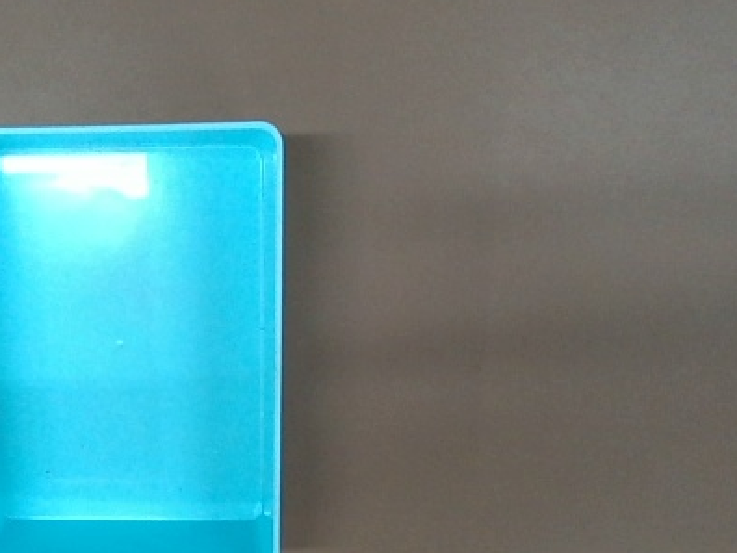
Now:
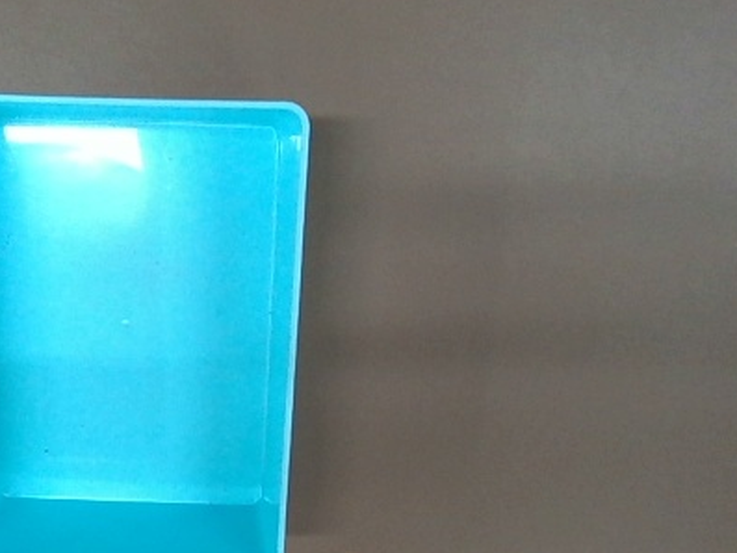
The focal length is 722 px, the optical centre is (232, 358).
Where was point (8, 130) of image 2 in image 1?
[3, 161]
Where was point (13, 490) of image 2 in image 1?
[17, 512]
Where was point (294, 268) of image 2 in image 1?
[275, 285]
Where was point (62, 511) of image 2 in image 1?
[64, 531]
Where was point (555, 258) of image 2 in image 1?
[544, 264]
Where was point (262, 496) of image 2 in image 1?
[262, 511]
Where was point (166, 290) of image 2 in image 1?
[157, 310]
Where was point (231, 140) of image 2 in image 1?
[214, 161]
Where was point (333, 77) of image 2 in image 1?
[312, 95]
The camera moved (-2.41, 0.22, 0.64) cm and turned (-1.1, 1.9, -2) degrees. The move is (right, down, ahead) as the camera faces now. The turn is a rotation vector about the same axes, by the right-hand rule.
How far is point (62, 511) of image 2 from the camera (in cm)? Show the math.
In image 1: (64, 531)
Lens distortion: small
With the camera's turn undone = (64, 531) rotated by (1.1, -1.9, 2) degrees = (34, 511)
Shift in x = 34 − 62 = -28 px
Pixels from centre = 34 − 232 = -198 px
Depth = (focal length × move right − pixels from centre × move ahead) ÷ shift = (722 × (-2.41) − (-198) × 0.64) ÷ (-28) = (-1740.02 − (-126.72)) ÷ (-28) = -1613.3 ÷ (-28) = 57.6 cm
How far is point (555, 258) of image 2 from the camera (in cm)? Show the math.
In image 1: (544, 264)
Lens distortion: small
With the camera's turn undone = (544, 264) rotated by (1.1, -1.9, 2) degrees = (520, 262)
Shift in x = 520 − 555 = -35 px
Pixels from centre = 520 − 232 = 288 px
Depth = (focal length × move right − pixels from centre × move ahead) ÷ shift = (722 × (-2.41) − 288 × 0.64) ÷ (-35) = (-1740.02 − 184.32) ÷ (-35) = -1924.34 ÷ (-35) = 55.0 cm
